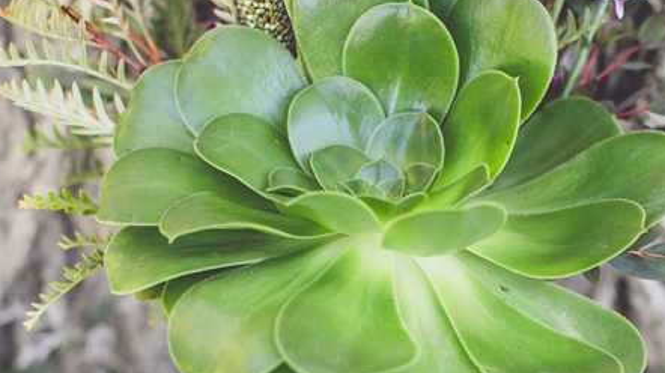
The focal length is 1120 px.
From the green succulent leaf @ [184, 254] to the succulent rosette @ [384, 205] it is 6.8 centimeters.
